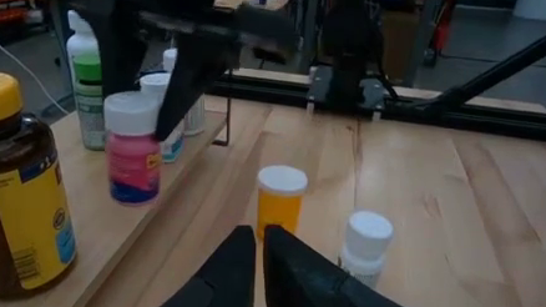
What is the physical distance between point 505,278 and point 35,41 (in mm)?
4349

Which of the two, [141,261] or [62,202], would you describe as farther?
[141,261]

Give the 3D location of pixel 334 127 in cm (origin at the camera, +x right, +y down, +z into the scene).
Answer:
(9.4, -3.9, 65.3)

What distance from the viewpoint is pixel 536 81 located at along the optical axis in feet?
11.29

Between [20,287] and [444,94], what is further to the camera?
[444,94]

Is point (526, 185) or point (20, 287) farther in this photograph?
point (526, 185)

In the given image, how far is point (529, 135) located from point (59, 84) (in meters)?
2.90

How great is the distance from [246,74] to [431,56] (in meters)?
3.35

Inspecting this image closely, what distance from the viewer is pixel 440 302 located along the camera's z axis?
1.143 ft

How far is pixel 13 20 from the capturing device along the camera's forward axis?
3460mm

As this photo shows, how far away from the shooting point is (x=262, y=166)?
524 mm

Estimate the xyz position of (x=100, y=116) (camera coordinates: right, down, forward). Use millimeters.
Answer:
(-183, -39, 412)

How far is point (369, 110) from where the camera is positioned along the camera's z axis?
0.69 meters

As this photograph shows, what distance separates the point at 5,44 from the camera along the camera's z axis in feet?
11.39

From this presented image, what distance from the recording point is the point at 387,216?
45.1 centimetres

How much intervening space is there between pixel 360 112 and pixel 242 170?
10.97 inches

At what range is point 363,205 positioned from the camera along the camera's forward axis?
18.37 inches
